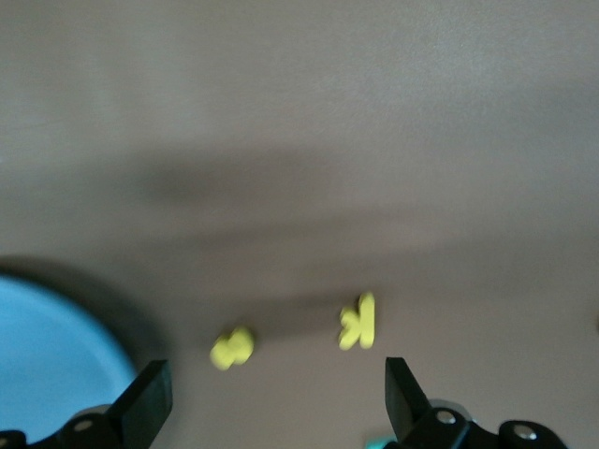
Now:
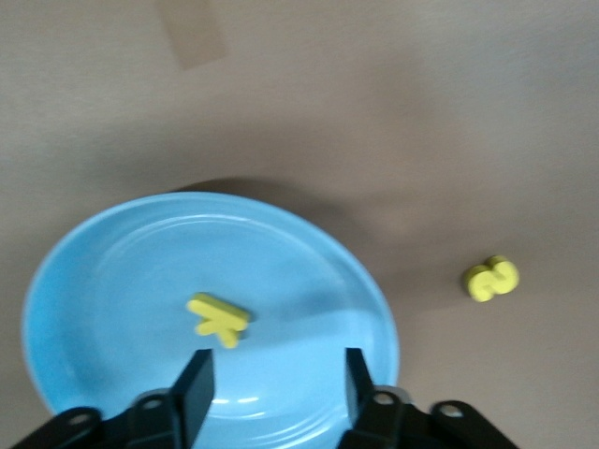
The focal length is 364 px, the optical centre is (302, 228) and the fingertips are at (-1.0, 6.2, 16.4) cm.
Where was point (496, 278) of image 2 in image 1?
[231, 349]
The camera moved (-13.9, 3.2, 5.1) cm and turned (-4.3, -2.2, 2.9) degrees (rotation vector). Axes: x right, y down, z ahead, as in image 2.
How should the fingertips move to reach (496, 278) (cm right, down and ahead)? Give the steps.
In image 1: (231, 349)
Lens distortion: small
Without the rotation = (231, 349) rotated by (4.3, 2.2, -2.9) degrees = (252, 322)
Shift in x = 252 - 496 = -244 px
Pixels from centre = 252 - 302 = -50 px
Depth = (focal length * move right - pixels from centre * move ahead) / shift = (364 * (-13.9) - (-50) * 5.1) / (-244) = (-5059.6 - (-255)) / (-244) = -4804.6 / (-244) = 19.7 cm
Right of the camera = (x - centre x) * depth / focal length = (496 - 302) * 19.7 / 364 = 10.5 cm
Down from the camera = (y - centre y) * depth / focal length = (278 - 228) * 19.7 / 364 = 2.7 cm
From the fingertips = (right, down, depth) - fingertips = (10.5, 2.7, 19.7) - (-1.0, 6.2, 16.4) = (11.5, -3.5, 3.3) cm
If I closed now, would that point be between the fingertips? no
